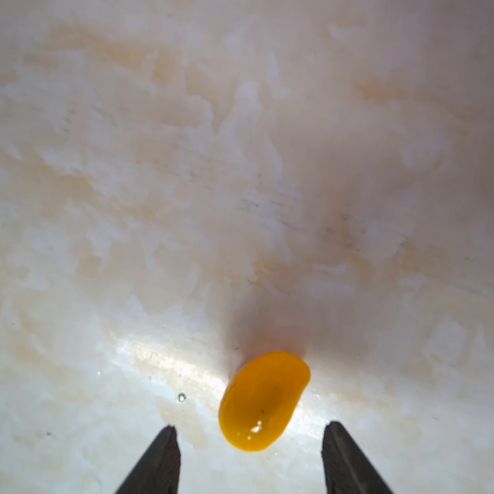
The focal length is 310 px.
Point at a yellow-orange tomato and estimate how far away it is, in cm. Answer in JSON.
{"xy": [261, 397], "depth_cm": 11.2}
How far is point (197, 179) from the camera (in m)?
0.12
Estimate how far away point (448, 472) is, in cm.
13.0
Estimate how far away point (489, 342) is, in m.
0.12
